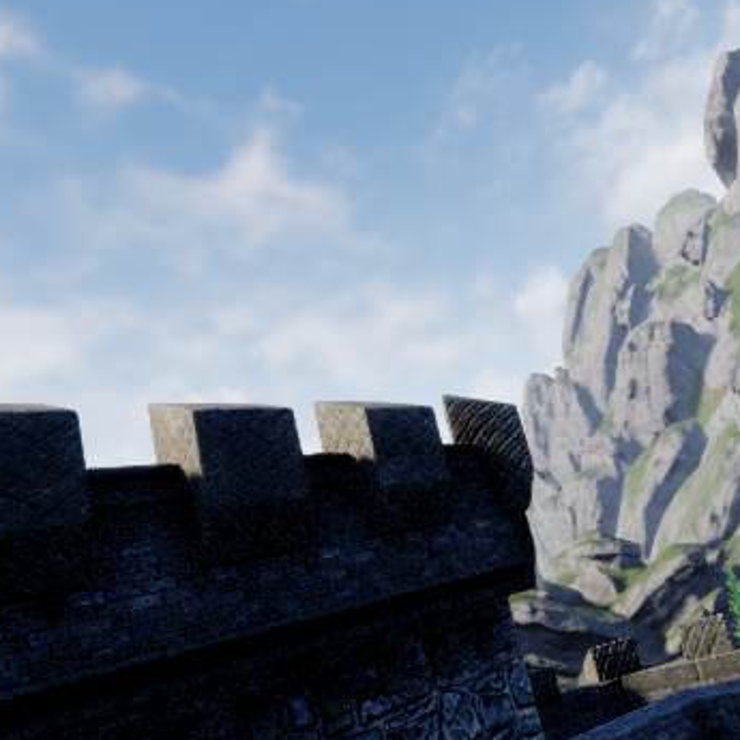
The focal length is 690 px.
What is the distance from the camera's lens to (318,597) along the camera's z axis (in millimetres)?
8825

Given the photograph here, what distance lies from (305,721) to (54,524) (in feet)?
13.1

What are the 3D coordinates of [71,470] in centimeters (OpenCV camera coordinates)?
(-293, 107, 731)

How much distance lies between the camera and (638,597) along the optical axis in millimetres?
69113

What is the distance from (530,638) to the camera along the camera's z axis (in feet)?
226

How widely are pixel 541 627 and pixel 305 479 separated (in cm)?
6685

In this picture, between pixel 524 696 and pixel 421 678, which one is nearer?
pixel 421 678

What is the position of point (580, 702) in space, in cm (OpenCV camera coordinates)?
(585, 926, 1772)

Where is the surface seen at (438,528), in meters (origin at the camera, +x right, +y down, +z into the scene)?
(1.11, 2.51, 10.42)

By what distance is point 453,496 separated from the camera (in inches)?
428

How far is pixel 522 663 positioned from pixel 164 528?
6521 millimetres

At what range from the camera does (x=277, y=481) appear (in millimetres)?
8568

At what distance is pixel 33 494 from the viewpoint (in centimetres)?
702

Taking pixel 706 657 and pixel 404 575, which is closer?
pixel 404 575

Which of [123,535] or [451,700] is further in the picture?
[451,700]

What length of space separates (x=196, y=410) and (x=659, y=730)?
1224 centimetres

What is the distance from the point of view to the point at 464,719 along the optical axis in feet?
32.4

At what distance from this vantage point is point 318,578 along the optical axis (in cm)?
894

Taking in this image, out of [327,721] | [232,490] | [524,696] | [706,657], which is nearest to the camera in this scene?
[232,490]

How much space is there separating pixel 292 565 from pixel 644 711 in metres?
10.5

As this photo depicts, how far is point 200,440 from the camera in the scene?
27.0ft

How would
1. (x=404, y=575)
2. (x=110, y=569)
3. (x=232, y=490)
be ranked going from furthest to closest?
1. (x=404, y=575)
2. (x=232, y=490)
3. (x=110, y=569)

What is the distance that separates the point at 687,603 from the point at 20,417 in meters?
75.4
